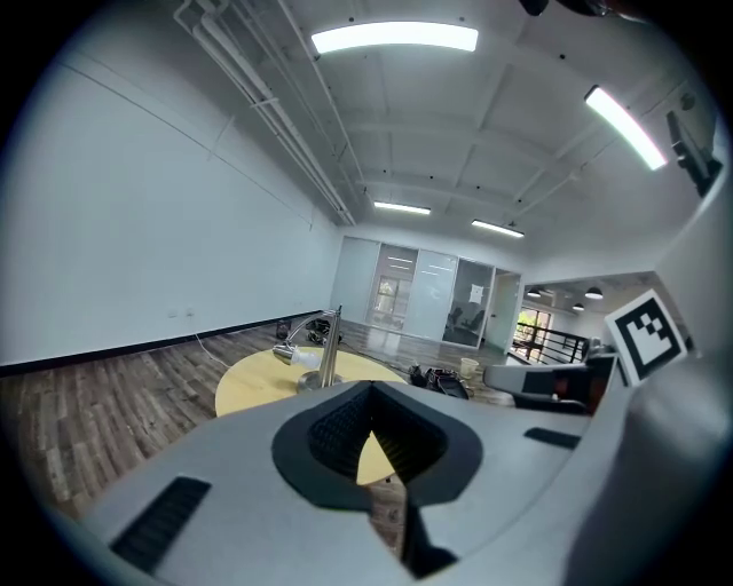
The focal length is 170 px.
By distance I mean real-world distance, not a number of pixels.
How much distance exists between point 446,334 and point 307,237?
4226mm

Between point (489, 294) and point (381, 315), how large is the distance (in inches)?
119.56

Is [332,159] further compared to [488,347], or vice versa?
[488,347]

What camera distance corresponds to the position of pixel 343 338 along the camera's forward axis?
3.158m

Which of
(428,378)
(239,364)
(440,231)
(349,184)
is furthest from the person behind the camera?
(440,231)

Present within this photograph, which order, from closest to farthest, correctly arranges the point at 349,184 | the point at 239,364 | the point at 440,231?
1. the point at 239,364
2. the point at 349,184
3. the point at 440,231

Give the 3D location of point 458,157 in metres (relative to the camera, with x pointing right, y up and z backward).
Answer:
(1.699, 2.622, -2.530)

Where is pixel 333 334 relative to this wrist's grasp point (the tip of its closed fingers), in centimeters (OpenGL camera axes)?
(-9.9, -4.9, -32.5)

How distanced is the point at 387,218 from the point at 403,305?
251.0 cm

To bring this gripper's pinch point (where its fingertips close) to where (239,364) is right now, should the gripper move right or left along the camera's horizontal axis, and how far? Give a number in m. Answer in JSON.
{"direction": "left", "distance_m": 0.418}

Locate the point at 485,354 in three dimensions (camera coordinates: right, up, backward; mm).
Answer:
(2965, -1511, -3799)

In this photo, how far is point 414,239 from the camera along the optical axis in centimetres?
453.1

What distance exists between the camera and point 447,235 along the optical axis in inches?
171.86

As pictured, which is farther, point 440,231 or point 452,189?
point 440,231

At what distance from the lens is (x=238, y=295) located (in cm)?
214.7

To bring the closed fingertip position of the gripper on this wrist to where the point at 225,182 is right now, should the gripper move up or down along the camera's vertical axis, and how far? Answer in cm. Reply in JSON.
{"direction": "up", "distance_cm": 140.9}

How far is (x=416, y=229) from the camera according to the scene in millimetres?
4520

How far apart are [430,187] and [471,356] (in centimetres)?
395.1

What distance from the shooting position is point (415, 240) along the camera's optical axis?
452.7cm

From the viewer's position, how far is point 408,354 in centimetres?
301.0

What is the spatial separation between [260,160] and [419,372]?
12.210ft

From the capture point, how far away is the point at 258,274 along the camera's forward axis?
8.005 feet

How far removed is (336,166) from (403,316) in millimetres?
4107

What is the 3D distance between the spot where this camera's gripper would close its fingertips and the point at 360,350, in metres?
2.750

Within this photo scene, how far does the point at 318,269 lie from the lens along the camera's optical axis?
431.5 cm

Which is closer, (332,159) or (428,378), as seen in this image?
(428,378)

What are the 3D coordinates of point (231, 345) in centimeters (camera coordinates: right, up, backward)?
(-170.1, -62.0, -176.9)
